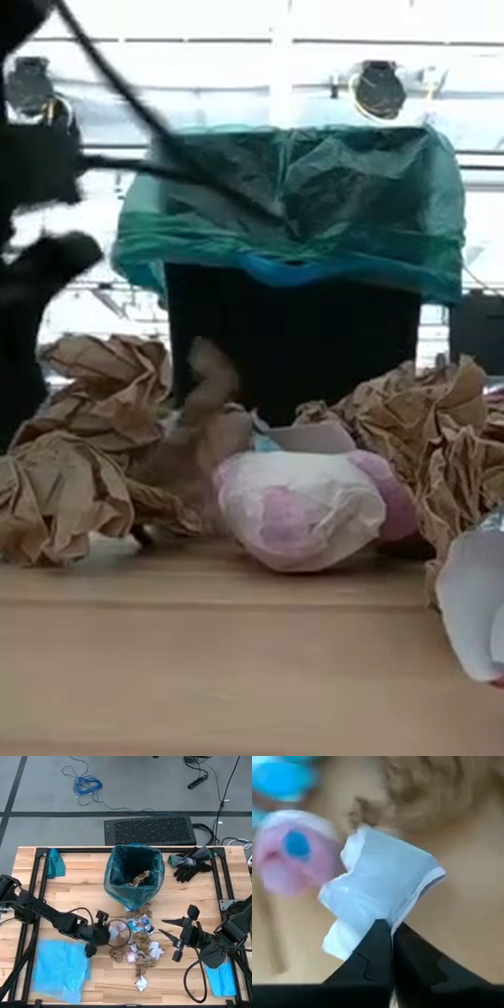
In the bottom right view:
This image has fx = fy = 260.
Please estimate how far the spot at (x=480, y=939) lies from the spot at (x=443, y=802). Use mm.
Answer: Looks like 65 millimeters.
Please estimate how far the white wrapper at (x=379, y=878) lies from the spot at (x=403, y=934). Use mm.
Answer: Looks like 29 millimeters.
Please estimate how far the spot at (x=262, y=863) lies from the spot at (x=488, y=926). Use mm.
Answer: Looks like 111 millimeters.
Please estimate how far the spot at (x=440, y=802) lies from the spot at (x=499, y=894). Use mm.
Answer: Looks like 50 millimeters.
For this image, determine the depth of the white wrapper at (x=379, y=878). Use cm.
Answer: Maybe 10.9 centimeters.
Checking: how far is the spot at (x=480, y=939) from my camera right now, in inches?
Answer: Somewhere near 4.5 inches.
